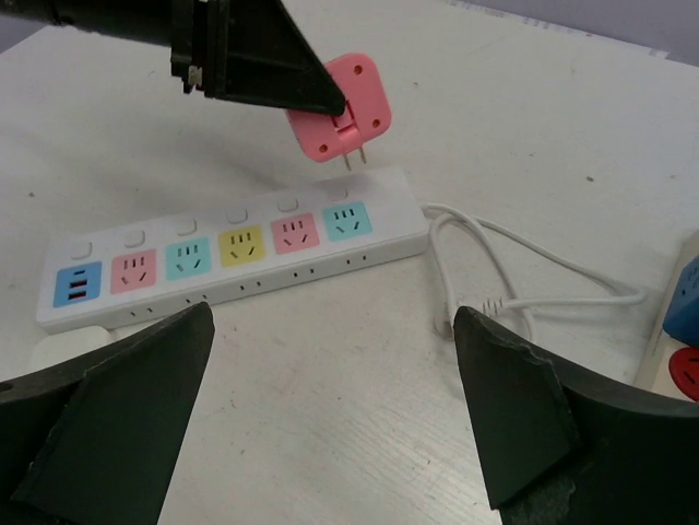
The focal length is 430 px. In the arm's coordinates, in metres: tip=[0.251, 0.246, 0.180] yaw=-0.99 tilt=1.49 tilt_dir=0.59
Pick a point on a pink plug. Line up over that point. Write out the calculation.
Pink plug: pixel (368, 96)
Going straight down, the gripper lands at: (357, 433)
Gap right in the image ≈ 0.014 m
Gap up in the image ≈ 0.180 m
Image right, in the arm's axes = (cos(yaw), sin(yaw)) = (cos(-0.99), sin(-0.99)) = (0.549, -0.836)
Image up, in the arm's axes = (-sin(yaw), cos(yaw)) = (0.836, 0.549)
Move = gap right × image right + gap up × image up = 0.014 × (0.549, -0.836) + 0.180 × (0.836, 0.549) = (0.158, 0.087) m
New position = tip + move = (0.251, 0.246) + (0.158, 0.087) = (0.409, 0.333) m
Length of the move = √(0.158² + 0.087²) = 0.180 m
Lined up before moving (within 0.02 m)? 0.180 ≥ 0.02, so no
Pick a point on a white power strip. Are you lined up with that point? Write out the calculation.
White power strip: pixel (220, 264)
Going straight down, the gripper lands at: (357, 433)
Gap right in the image ≈ -0.103 m
Gap up in the image ≈ 0.115 m
Image right, in the arm's axes = (cos(yaw), sin(yaw)) = (cos(-0.99), sin(-0.99)) = (0.549, -0.836)
Image up, in the arm's axes = (-sin(yaw), cos(yaw)) = (0.836, 0.549)
Move = gap right × image right + gap up × image up = -0.103 × (0.549, -0.836) + 0.115 × (0.836, 0.549) = (0.040, 0.149) m
New position = tip + move = (0.251, 0.246) + (0.040, 0.149) = (0.291, 0.395) m
Length of the move = √(0.040² + 0.149²) = 0.154 m
Lined up (within 0.02 m)? 0.154 ≥ 0.02, so no
